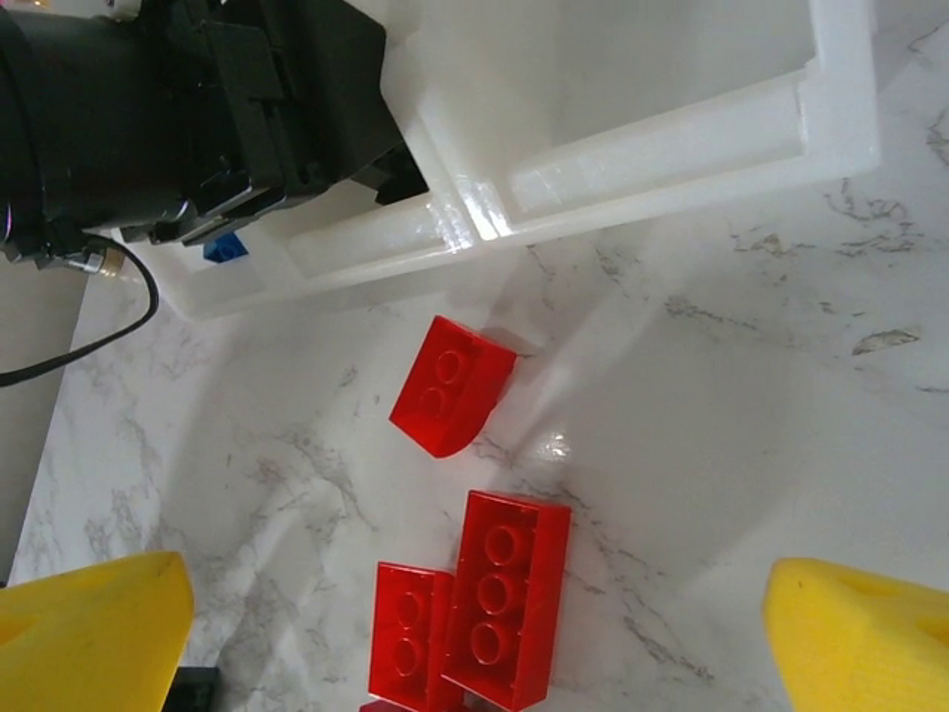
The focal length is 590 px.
How far forward of the tool tip is the red lego @ (x=455, y=381), along the tool axis?
[A] 5.1 in [B] 8.2 in
=> [A] 5.1 in
Could you tell me how far to the left or right the red lego @ (x=455, y=381) is from the fingers?
=> 0.4 in to the left
